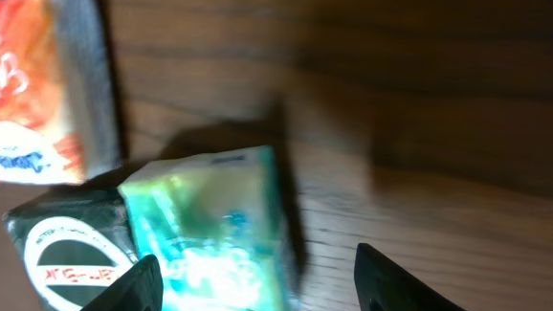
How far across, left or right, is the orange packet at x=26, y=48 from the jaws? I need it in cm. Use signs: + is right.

-7.3

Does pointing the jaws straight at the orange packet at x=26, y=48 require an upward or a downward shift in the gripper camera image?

up

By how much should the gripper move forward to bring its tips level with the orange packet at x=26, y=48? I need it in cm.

3.4

